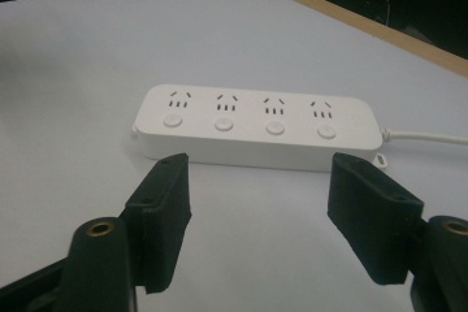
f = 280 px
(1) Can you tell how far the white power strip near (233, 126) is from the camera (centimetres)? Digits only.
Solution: 23
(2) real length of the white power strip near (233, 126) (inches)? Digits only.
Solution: 8
